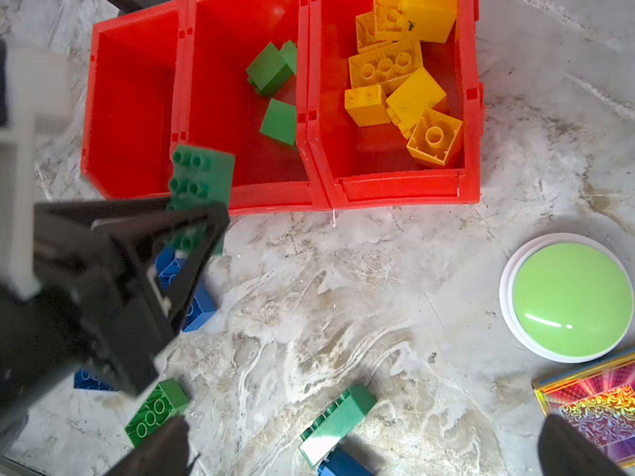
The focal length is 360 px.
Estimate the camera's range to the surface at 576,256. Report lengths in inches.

8.5in.

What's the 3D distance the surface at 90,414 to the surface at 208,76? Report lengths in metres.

0.384m.

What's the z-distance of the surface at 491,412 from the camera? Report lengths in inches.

10.3in.

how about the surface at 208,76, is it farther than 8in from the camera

Yes.

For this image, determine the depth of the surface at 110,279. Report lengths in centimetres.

15.6cm.

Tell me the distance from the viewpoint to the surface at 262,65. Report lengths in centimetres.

36.5cm.

